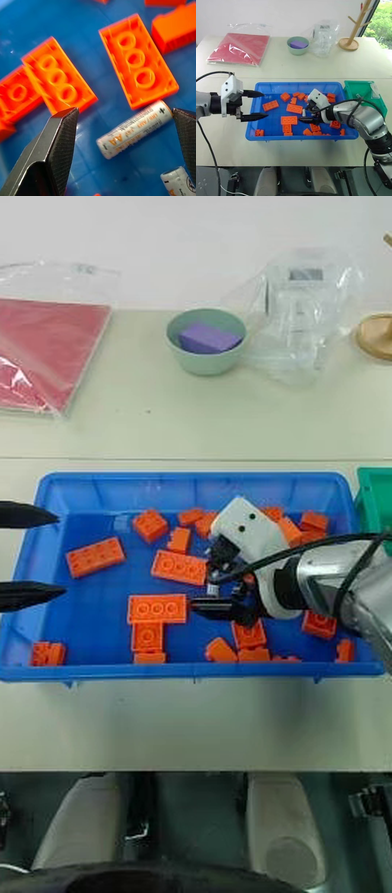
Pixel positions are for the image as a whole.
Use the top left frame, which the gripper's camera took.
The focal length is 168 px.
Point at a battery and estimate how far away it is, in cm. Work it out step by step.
Pixel: (134, 129)
Edges: (100, 151), (168, 107)
Span in pixels = √((168 − 100)² + (151 − 107)²) = 81 px
True span ≈ 5.1 cm
Distance = focal length × true span ÷ span in pixels = 168 × 5.1 ÷ 81 = 10.6 cm
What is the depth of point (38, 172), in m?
0.06
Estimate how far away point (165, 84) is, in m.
0.11
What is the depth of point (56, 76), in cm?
12.8
